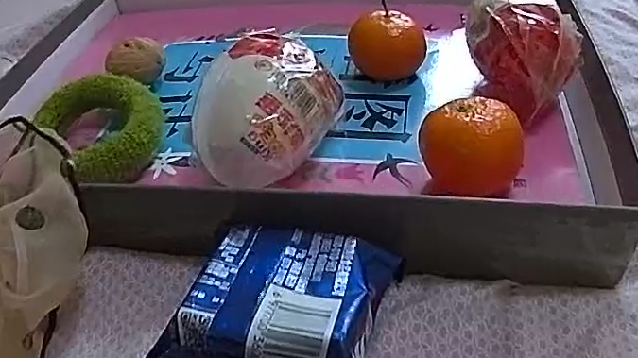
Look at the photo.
Input: If the robot was trying to centre the walnut, did its aim overshoot to the left?
Output: no
Input: If the wrist camera were aimed at the blue snack packet at pixel [277, 320], which way should it pan to aim at the wrapped red ball, left or right?
Output: right
Input: If this photo were flipped vertically, top to bottom, would the walnut be on the left or right side of the wrapped white egg toy?
Output: left
Input: If someone looks at this photo as it is, which side, right or left, should they search for the wrapped red ball?
Output: right
Input: If the robot must leave behind whichever item appears nearer the bottom of the photo, which of the wrapped white egg toy or the walnut does it take?
Output: the walnut
Input: Which is nearer to bumping into the bottom border of the picture: the walnut or the wrapped white egg toy?
Output: the wrapped white egg toy
